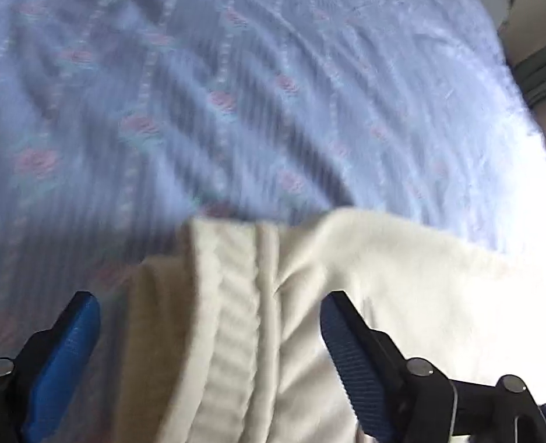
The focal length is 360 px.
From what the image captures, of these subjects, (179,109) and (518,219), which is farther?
(518,219)

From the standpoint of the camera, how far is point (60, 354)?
0.07m

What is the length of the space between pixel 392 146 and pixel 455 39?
64.3 centimetres

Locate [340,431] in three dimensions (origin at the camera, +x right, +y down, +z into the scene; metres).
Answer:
(0.039, 0.107, 0.161)

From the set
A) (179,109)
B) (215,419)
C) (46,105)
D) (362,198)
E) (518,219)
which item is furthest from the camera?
(518,219)

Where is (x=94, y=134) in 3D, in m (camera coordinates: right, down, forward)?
(-0.095, -0.047, 0.172)

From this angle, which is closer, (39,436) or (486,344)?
(39,436)

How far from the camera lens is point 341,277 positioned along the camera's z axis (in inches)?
7.70

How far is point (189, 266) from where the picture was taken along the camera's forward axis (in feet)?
0.45

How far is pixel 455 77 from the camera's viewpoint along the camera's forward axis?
0.55m

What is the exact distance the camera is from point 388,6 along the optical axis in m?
0.52

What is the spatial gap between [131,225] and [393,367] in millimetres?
137

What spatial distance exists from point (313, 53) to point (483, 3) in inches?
63.53

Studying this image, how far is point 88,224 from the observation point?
15.6 centimetres

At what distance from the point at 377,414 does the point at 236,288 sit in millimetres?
82

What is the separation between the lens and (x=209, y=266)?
0.451 feet

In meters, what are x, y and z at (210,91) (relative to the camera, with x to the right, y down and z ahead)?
(-0.040, -0.087, 0.226)

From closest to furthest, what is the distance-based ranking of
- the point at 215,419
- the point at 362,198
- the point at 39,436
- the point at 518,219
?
the point at 39,436
the point at 215,419
the point at 362,198
the point at 518,219

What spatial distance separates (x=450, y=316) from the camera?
0.886 ft

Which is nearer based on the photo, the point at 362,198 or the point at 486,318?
the point at 362,198

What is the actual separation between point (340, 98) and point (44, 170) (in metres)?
0.25

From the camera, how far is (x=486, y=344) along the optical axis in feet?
0.98

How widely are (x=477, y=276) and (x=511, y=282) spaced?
11.8 centimetres
